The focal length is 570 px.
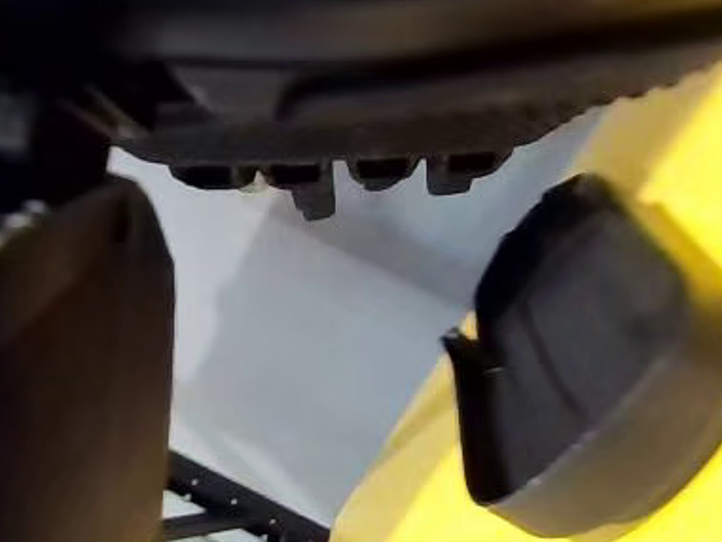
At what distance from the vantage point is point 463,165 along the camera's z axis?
109 millimetres

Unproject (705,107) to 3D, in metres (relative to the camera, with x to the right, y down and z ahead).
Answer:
(0.216, -0.103, 0.394)

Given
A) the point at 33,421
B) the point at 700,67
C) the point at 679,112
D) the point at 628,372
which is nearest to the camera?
the point at 33,421

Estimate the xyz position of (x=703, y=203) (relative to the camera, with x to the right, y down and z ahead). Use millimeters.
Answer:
(180, -35, 329)

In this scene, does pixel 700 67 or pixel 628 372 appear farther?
pixel 628 372

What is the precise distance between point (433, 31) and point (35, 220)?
0.039 metres

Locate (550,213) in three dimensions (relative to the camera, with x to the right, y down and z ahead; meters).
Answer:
(0.129, -0.039, 0.415)

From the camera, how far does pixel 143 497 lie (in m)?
0.069

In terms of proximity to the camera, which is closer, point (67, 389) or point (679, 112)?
point (67, 389)

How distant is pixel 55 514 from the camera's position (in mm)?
50

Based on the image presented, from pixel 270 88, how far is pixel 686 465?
0.224 m

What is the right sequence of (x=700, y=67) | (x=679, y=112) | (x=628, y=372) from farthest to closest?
(x=679, y=112) > (x=628, y=372) > (x=700, y=67)

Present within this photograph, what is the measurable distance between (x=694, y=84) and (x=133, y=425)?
0.471 meters

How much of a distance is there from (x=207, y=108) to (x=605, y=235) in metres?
0.290

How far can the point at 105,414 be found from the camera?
0.058 meters

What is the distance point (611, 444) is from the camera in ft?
0.744

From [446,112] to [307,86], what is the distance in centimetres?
1.8

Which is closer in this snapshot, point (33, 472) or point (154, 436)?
point (33, 472)

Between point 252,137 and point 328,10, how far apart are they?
24 millimetres

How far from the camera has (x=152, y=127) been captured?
0.214 feet

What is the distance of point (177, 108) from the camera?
0.063 meters

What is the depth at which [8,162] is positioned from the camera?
0.048 m

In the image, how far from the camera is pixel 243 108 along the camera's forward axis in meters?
0.064
